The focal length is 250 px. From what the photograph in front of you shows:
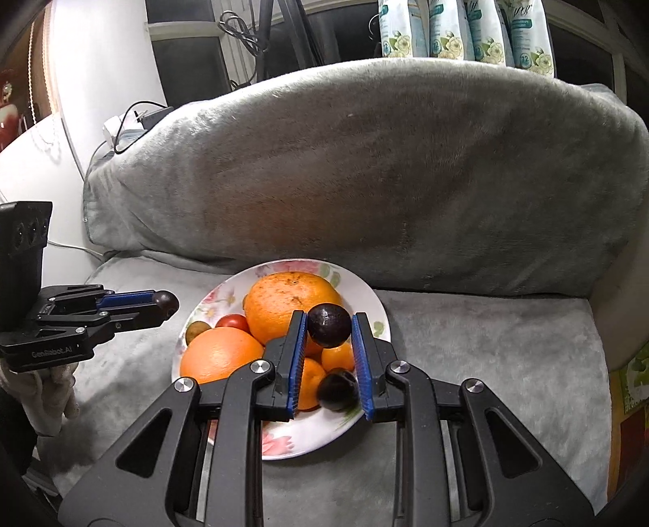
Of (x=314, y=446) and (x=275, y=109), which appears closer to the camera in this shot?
(x=314, y=446)

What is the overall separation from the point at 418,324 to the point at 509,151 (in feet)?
0.49

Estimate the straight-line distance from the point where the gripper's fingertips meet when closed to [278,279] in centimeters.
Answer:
6.3

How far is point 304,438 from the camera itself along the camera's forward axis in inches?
4.69

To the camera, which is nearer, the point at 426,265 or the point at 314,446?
the point at 314,446

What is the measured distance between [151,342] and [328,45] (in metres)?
2.11

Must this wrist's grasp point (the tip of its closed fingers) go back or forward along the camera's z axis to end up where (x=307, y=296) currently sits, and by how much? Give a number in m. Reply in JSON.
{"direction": "forward", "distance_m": 0.033}

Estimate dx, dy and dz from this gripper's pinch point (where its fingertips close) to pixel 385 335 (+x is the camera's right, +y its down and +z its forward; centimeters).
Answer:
(3.9, 1.7, 3.0)

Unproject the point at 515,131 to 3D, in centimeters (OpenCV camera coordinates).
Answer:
(11.9, -7.8, 10.8)

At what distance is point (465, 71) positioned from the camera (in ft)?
0.34

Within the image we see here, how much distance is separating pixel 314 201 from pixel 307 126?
5.8 centimetres

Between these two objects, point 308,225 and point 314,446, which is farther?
point 308,225

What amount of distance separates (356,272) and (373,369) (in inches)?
5.93

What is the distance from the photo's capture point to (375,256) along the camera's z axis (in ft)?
0.69

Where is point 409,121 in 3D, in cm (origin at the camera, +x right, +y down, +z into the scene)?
(5.1, -8.3, 13.2)

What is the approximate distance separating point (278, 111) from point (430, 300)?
19.6 centimetres

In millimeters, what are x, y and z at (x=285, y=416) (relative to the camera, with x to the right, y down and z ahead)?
(-13, 50, 65)

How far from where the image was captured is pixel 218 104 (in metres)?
0.17

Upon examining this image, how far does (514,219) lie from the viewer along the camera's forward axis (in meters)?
0.14

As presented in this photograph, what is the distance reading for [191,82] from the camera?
0.63 m

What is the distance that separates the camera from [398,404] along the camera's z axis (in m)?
0.07

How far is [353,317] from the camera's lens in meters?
0.12

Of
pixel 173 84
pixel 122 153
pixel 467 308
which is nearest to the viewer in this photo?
pixel 467 308

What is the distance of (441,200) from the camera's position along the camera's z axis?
6.25 inches

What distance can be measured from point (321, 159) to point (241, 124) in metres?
0.07

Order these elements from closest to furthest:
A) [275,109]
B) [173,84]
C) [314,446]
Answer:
1. [314,446]
2. [275,109]
3. [173,84]

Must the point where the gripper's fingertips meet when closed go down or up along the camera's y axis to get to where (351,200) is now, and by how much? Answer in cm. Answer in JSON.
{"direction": "up", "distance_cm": 7.7}
